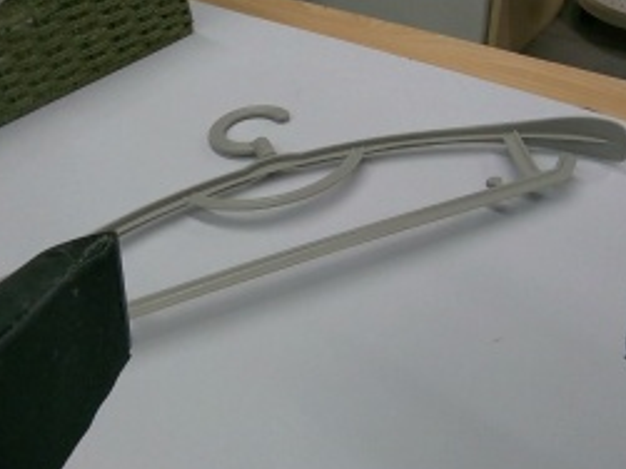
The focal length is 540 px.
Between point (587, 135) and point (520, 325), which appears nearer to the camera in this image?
point (520, 325)

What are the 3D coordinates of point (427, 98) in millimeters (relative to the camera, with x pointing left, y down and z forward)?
(-89, -106, 416)

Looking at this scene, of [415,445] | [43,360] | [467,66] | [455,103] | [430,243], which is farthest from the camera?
[467,66]

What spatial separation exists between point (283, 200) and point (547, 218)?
0.157 m

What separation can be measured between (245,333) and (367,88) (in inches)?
9.62

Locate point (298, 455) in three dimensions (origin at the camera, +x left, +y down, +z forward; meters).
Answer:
(0.006, 0.091, 0.228)

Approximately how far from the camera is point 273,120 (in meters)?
0.413

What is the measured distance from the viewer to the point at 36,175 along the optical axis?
1.277ft

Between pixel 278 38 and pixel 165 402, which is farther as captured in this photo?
pixel 278 38

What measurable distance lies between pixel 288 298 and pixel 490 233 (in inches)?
4.77

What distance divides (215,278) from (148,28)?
32.7 cm

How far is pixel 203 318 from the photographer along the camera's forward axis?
284mm

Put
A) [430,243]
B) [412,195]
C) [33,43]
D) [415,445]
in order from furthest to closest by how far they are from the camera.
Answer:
1. [33,43]
2. [412,195]
3. [430,243]
4. [415,445]

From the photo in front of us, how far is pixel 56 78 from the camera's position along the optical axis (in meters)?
0.459

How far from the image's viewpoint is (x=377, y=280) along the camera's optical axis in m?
0.291

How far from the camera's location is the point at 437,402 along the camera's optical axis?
0.238 m

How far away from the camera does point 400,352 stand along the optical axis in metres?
0.258

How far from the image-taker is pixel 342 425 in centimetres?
23.5

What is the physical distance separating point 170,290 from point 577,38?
1808 mm

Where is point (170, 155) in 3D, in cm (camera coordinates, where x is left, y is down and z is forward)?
(10.2, -5.7, 39.1)

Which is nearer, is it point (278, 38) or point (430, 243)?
point (430, 243)

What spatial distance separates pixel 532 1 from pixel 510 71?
133.1 cm

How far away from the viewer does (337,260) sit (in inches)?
11.95
